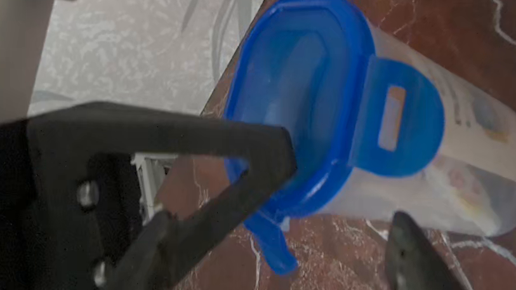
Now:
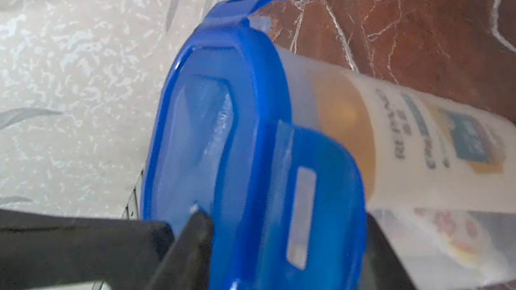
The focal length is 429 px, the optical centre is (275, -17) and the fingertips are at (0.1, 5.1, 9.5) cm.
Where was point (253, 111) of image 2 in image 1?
[346, 48]
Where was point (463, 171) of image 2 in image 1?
[479, 133]
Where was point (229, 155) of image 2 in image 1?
[321, 81]
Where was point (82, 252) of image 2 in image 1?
[232, 132]
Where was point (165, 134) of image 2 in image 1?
[247, 77]
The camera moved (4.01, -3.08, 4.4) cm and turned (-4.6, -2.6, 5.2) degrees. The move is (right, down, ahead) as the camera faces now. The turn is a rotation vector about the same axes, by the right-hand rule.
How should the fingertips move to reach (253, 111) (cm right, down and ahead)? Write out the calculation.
Match in image 1: (346, 48)
Lens distortion: small
Without the rotation = (346, 48) rotated by (4.6, 2.6, -5.2) degrees = (370, 6)
Shift in x = 370 − 253 = 117 px
Pixels from centre = 370 − 275 = 95 px
Depth = (focal length × move right − pixels from centre × move ahead) ÷ shift = (429 × 4.01 − 95 × 4.4) ÷ 117 = (1720.29 − 418) ÷ 117 = 1302.29 ÷ 117 = 11.1 cm
Right of the camera ≈ -0.6 cm
Down from the camera ≈ 3.1 cm
Offset = (right, down, depth) − fingertips = (-0.6, 3.1, 11.1) − (0.1, 5.1, 9.5) = (-0.7, -2.0, 1.6) cm
Between the fingers? no
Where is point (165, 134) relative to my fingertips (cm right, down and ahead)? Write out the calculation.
Match in image 1: (247, 77)
Lens distortion: small
Without the rotation = (247, 77) rotated by (4.6, 2.6, -5.2) degrees = (274, 43)
Shift in x = 274 − 165 = 109 px
Pixels from centre = 274 − 275 = -1 px
Depth = (focal length × move right − pixels from centre × move ahead) ÷ shift = (429 × 4.01 − (-1) × 4.4) ÷ 109 = (1720.29 − (-4.4)) ÷ 109 = 1724.69 ÷ 109 = 15.8 cm
Right of the camera ≈ -4.1 cm
Down from the camera ≈ 5.2 cm
Offset = (right, down, depth) − fingertips = (-4.1, 5.2, 15.8) − (0.1, 5.1, 9.5) = (-4.2, 0.1, 6.3) cm
Between the fingers? no
